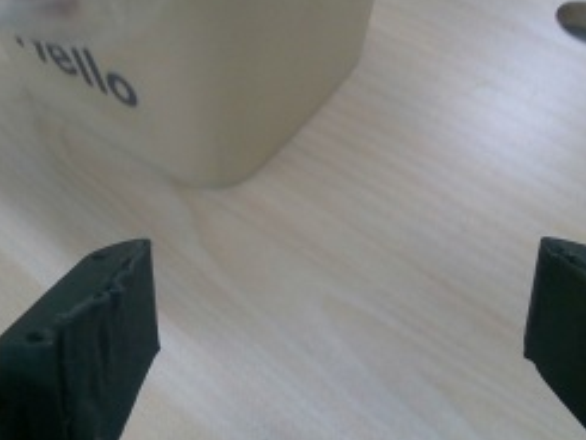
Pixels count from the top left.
**Question:** Is the spot at [199, 379] nearer the camera than the spot at [297, 216] is? (Y/N)
**Answer:** Y.

**Question:** Taking depth into account, what's the distance between the spot at [438, 75] and the spot at [431, 96]?
**Answer:** Around 19 mm.

**Question:** What is the distance between the camera and the spot at [92, 137]?
**Answer:** 245 mm or so.

**Question:** I need to know: is the spot at [252, 374] over 85 mm from the camera? (Y/N)
**Answer:** Y.

**Question:** How far away does the spot at [63, 137] sit from the point where this was shot?
**Answer:** The camera is 244 mm from the spot at [63, 137].

